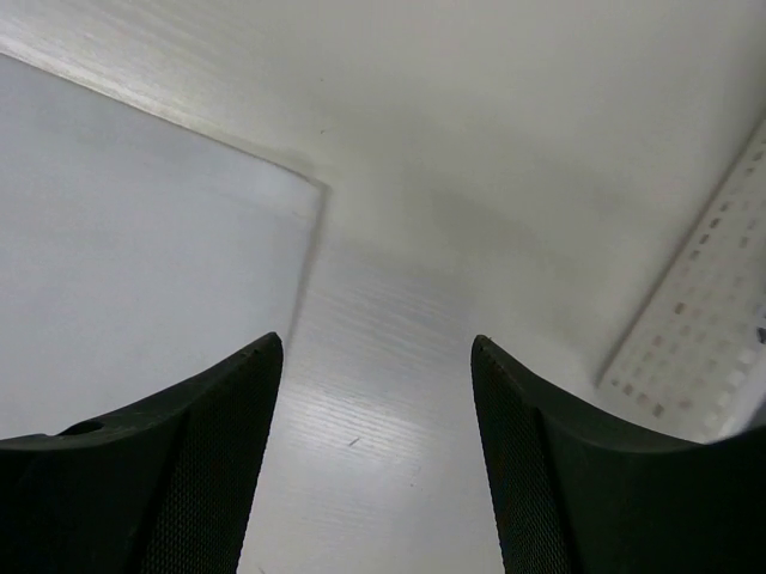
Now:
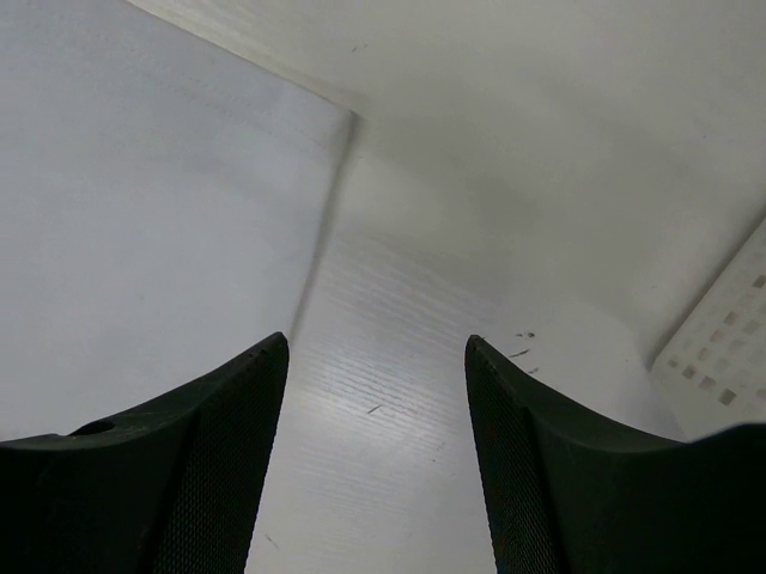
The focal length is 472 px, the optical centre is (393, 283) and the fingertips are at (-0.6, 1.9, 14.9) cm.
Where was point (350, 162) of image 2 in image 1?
[323, 226]
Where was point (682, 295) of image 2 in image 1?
[620, 321]
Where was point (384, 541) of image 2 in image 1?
[370, 564]
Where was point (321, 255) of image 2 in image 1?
[301, 307]
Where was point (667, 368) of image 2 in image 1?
[610, 386]
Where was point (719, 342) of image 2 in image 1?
[650, 362]
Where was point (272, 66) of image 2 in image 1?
[250, 149]
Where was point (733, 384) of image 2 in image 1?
[661, 398]
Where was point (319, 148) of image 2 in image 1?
[295, 215]
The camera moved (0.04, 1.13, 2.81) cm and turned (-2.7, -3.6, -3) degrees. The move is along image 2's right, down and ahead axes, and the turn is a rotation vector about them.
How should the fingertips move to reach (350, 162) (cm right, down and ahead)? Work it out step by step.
In image 1: (323, 226)
Lens distortion: small
With the camera's turn undone = (323, 226) rotated by (2.7, 3.6, 3) degrees = (356, 201)
Parallax in y = 201 - 162 = 39 px
Pixels from centre = 201 - 283 = -82 px
Depth = (focal length * move down - pixels from centre * move ahead) / parallax = (472 * 1.13 - (-82) * 2.81) / 39 = (533.36 - (-230.42)) / 39 = 763.78 / 39 = 19.6 cm
Right of the camera = (x - centre x) * depth / focal length = (350 - 393) * 19.6 / 472 = -1.8 cm
Down from the camera = (y - centre y) * depth / focal length = (162 - 283) * 19.6 / 472 = -5.0 cm
From the fingertips = (right, down, depth) - fingertips = (-1.8, -5.0, 19.6) - (-0.6, 1.9, 14.9) = (-1.2, -6.9, 4.7) cm
Between the fingers? no
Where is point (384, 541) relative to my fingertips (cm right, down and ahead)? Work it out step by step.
In image 1: (370, 564)
Lens distortion: small
With the camera's turn undone = (370, 564) rotated by (2.7, 3.6, 3) degrees = (386, 533)
Parallax in y = 533 - 541 = -8 px, too small to triangulate
Estimated depth ≈ 27.2 cm
Right of the camera = (x - centre x) * depth / focal length = (384 - 393) * 27.2 / 472 = -0.5 cm
Down from the camera = (y - centre y) * depth / focal length = (541 - 283) * 27.2 / 472 = 14.9 cm
From the fingertips = (right, down, depth) - fingertips = (-0.5, 14.9, 27.2) - (-0.6, 1.9, 14.9) = (0.1, 13.0, 12.3) cm
Between the fingers? no
